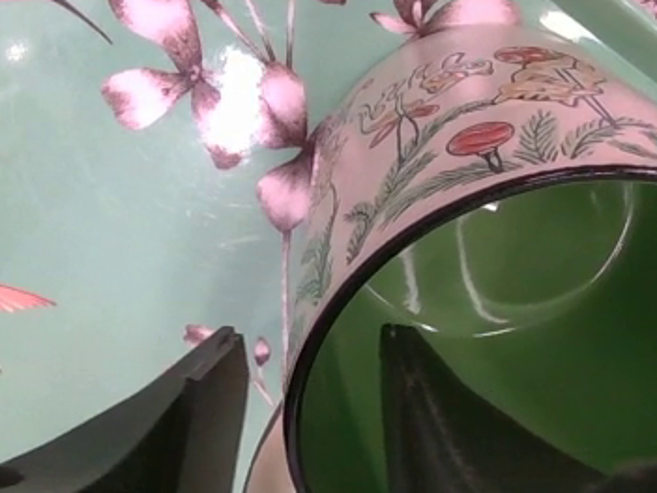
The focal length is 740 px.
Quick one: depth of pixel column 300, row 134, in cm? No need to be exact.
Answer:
Roughly 22 centimeters from the viewpoint.
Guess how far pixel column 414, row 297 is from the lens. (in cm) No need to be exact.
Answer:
22 centimeters or so.
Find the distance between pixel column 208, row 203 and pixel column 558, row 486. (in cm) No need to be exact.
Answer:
About 17 centimeters apart.
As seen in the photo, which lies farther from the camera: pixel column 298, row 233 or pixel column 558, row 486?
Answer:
My answer is pixel column 298, row 233.
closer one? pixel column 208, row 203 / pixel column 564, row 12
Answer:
Pixel column 564, row 12 is nearer.
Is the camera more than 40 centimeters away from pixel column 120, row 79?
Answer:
no
